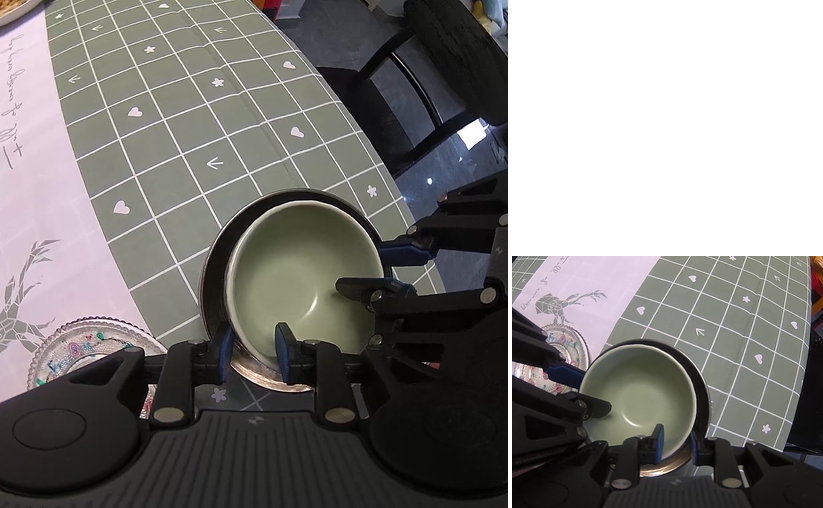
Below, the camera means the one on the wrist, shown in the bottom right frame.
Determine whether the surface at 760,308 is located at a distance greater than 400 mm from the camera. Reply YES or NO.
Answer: NO
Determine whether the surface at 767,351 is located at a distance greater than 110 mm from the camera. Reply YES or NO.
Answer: YES
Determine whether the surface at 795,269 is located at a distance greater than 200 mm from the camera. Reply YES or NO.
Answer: YES
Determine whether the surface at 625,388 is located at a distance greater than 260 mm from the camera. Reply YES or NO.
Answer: NO
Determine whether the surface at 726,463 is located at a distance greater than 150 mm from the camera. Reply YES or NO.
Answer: NO
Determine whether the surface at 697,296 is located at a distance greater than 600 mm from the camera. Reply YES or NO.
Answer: NO
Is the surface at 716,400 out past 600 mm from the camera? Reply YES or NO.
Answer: NO
